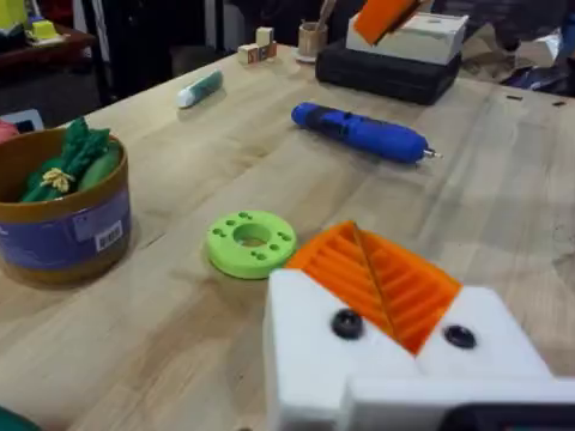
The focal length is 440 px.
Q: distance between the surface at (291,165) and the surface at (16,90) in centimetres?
roughly 328.4 cm
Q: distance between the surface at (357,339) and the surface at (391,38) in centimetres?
roughly 79.3 cm
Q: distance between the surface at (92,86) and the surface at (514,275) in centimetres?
roughly 337.5 cm
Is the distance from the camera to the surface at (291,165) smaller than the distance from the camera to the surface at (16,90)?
Yes
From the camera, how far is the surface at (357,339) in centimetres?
Roughly 10.8 cm.
